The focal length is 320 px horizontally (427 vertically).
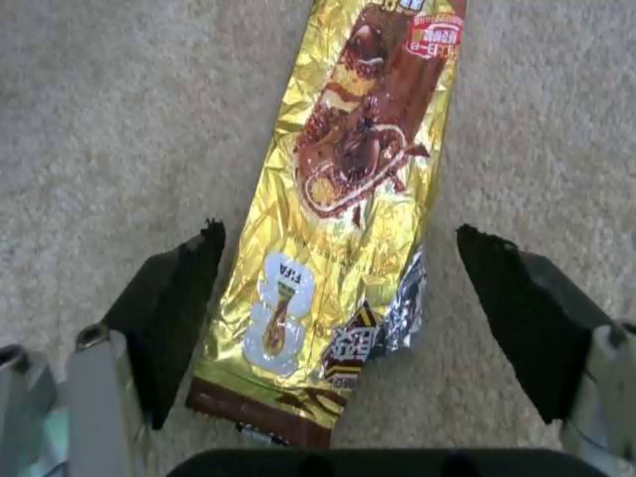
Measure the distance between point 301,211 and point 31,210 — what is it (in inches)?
4.33

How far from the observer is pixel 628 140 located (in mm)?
147

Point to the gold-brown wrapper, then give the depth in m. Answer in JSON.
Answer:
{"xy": [344, 199], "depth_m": 0.124}

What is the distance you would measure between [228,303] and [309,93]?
0.239 ft

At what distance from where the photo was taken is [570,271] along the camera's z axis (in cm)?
13.2

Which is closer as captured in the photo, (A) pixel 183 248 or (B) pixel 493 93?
(A) pixel 183 248

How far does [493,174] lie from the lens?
5.53 inches

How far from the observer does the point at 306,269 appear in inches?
4.53

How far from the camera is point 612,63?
15.6 cm

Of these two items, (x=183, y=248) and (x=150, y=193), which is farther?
(x=150, y=193)

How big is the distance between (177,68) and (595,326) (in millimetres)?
165

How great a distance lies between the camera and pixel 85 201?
0.426ft

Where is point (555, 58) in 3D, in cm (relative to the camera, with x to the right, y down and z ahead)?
(11.5, -6.6, 15.5)

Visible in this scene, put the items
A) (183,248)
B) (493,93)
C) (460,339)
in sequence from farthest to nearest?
(493,93) > (460,339) > (183,248)

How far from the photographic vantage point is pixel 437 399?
0.392 ft

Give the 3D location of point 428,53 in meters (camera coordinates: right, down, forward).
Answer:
(0.049, -0.063, 0.144)

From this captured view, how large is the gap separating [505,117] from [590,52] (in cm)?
5.6

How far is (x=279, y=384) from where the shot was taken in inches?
4.24
